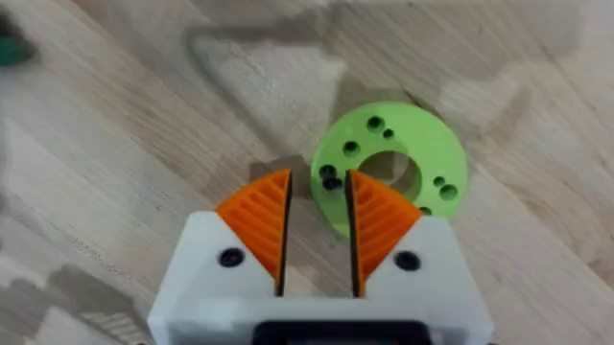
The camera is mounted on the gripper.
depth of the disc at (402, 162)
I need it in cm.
It's about 21.5 cm away.

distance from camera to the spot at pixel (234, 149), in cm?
22.3 cm or so.

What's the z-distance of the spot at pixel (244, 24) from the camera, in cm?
Somewhere near 20.1 cm.

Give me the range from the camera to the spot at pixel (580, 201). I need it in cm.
21.7 cm or so.

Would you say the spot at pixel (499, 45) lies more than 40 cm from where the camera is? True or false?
false

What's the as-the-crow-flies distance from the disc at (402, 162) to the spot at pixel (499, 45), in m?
Somewhere around 0.083 m.

